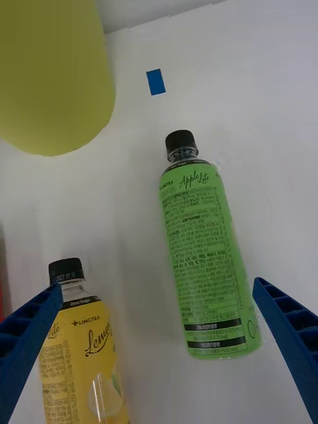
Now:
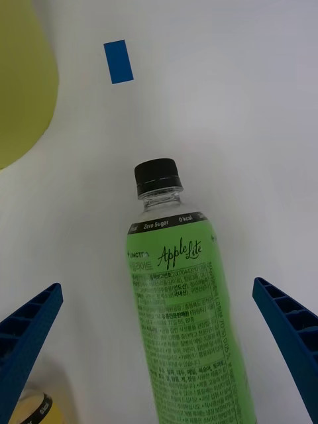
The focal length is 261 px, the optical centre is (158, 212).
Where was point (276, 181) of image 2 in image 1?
[271, 155]
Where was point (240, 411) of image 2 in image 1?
[238, 288]
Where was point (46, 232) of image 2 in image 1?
[102, 191]
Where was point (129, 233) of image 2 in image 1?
[161, 176]
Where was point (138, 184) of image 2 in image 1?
[167, 148]
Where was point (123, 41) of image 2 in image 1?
[159, 69]
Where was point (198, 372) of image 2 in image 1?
[206, 256]
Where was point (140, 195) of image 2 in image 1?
[168, 154]
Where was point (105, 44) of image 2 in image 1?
[147, 72]
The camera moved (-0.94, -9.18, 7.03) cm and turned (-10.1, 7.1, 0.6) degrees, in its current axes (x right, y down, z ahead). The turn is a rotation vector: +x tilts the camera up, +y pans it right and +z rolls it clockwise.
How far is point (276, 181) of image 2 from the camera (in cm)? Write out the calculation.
Same point in image 1: (271, 155)
Lens distortion: small
With the camera's turn undone = (271, 155) rotated by (10.1, -7.1, -0.6) degrees = (239, 107)
Shift in y = 107 - 181 = -74 px
Pixels from centre = 107 - 212 = -105 px
Depth = (focal length * move down - pixels from centre * move ahead) / shift = (261 * (-9.18) - (-105) * 7.03) / (-74) = (-2395.98 - (-738.15)) / (-74) = -1657.83 / (-74) = 22.4 cm
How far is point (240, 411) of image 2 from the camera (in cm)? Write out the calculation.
Same point in image 1: (238, 288)
Lens distortion: small
With the camera's turn undone = (238, 288) rotated by (10.1, -7.1, -0.6) degrees = (202, 238)
Shift in y = 238 - 411 = -173 px
Pixels from centre = 238 - 212 = 26 px
Depth = (focal length * move down - pixels from centre * move ahead) / shift = (261 * (-9.18) - 26 * 7.03) / (-173) = (-2395.98 - 182.78) / (-173) = -2578.76 / (-173) = 14.9 cm
